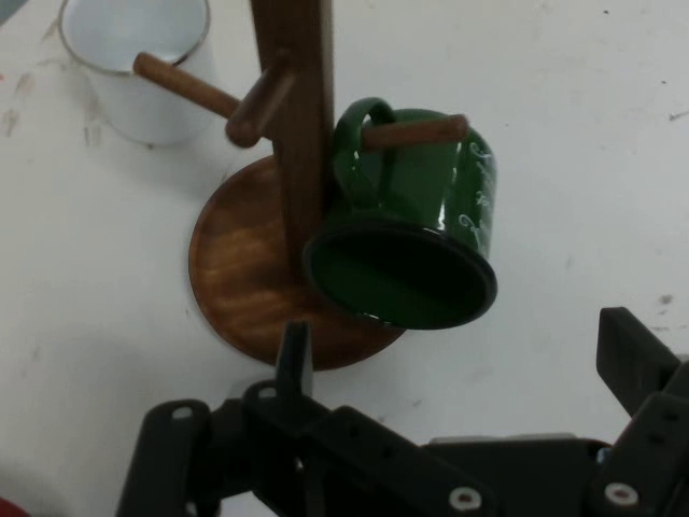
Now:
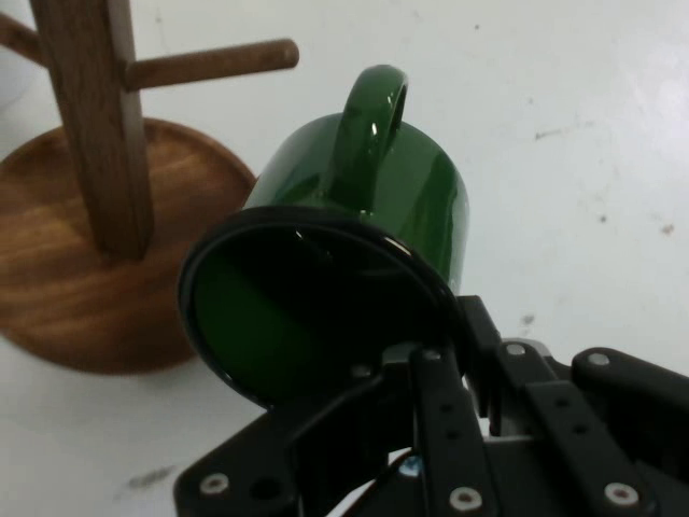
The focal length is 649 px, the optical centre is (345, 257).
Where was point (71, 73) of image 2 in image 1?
[289, 145]
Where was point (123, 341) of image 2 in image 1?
[313, 337]
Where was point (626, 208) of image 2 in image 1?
out of view
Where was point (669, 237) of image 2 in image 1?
out of view
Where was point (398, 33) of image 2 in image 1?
[532, 41]
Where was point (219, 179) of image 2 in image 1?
hidden
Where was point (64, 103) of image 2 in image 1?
[280, 165]
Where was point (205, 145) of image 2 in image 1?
hidden
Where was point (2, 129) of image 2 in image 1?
[204, 165]
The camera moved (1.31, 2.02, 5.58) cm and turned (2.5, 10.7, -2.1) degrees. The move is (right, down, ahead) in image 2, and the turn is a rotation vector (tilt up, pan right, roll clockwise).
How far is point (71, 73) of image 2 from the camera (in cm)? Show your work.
Same point in image 1: (289, 145)
Lens distortion: small
With the camera's turn undone = (289, 145) rotated by (-2.5, -10.7, 2.1) degrees = (168, 166)
Shift in x = 168 - 71 = 97 px
Pixels from centre = 168 - 345 = -177 px
Depth = (focal length * move right - pixels from centre * move ahead) / shift = (649 * 1.31 - (-177) * 5.58) / 97 = (850.19 - (-987.66)) / 97 = 1837.85 / 97 = 18.9 cm
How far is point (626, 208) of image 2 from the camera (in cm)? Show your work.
Same point in image 1: out of view, so can't triangulate
Estimated depth ≈ 42.7 cm
